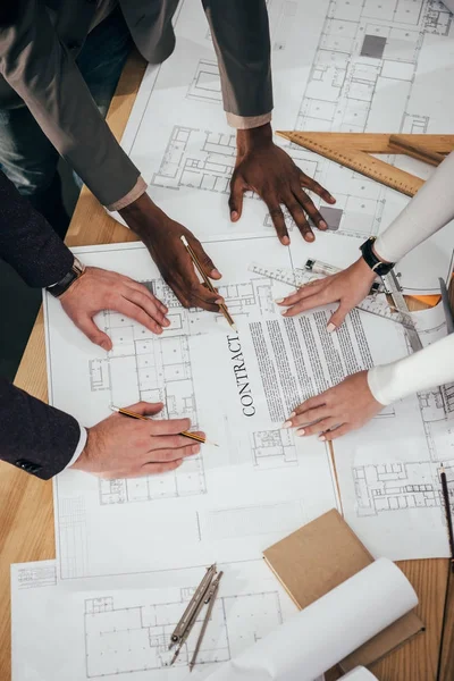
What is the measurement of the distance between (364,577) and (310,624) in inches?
4.6

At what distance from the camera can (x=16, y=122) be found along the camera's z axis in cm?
173

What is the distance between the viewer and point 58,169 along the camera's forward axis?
7.90 feet

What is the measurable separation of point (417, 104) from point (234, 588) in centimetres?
118

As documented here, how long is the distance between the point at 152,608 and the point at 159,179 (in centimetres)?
90

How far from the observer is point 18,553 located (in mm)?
1217

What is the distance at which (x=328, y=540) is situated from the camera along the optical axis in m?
1.22

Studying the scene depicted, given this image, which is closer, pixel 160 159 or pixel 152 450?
pixel 152 450

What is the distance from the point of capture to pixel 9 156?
1.86m

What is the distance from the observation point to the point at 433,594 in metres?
1.19

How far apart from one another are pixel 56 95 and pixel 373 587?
1.07 m

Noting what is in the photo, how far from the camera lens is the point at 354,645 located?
3.64 feet

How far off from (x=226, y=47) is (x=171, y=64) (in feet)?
0.82

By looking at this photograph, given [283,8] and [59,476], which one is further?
[283,8]

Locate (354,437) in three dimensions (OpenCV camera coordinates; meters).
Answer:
(0.24, 0.18, 1.32)

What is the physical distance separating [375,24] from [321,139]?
0.41 meters

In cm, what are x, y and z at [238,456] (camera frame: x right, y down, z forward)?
(2, 21, 129)

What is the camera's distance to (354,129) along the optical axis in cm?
165

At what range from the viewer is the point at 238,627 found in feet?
3.83

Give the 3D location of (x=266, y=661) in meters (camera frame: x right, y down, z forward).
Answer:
(0.06, 0.49, 1.08)

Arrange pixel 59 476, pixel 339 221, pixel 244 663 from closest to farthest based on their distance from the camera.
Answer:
1. pixel 244 663
2. pixel 59 476
3. pixel 339 221

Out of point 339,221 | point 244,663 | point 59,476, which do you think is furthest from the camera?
point 339,221

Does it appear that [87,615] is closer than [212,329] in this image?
Yes
